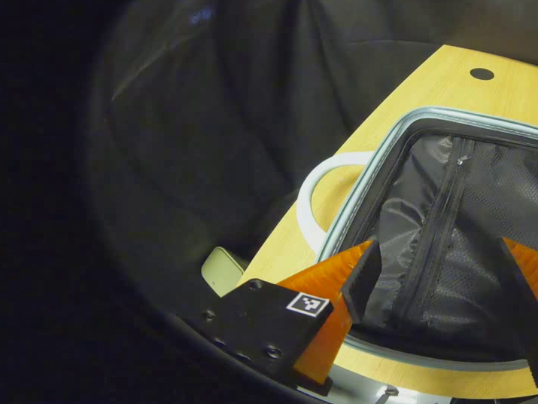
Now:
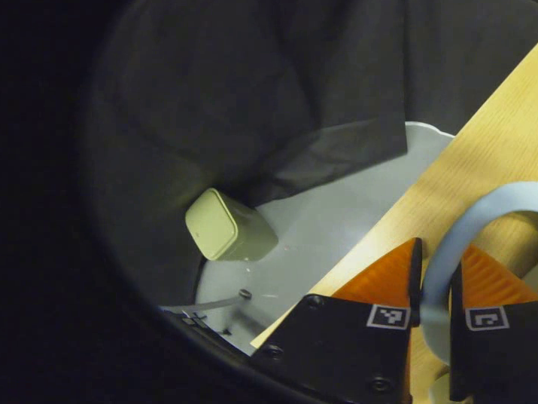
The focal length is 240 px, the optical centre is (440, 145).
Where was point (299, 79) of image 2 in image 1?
[266, 143]
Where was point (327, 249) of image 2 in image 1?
hidden
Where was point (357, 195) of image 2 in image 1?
hidden
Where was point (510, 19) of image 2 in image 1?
[401, 61]
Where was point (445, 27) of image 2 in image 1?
[360, 82]
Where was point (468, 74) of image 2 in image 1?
hidden
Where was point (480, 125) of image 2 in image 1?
[358, 134]
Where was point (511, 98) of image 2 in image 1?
[380, 115]
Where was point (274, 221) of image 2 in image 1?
hidden
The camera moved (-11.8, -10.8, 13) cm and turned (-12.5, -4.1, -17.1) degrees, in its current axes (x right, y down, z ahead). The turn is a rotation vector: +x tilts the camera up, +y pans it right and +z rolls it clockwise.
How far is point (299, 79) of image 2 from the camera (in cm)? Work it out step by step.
Same point in image 1: (266, 143)
Lens distortion: too large to triangulate
Depth by eye ≈ 43.2 cm
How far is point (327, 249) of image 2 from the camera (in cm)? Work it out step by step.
Same point in image 1: hidden, so can't triangulate
Depth by eye ≈ 56.7 cm
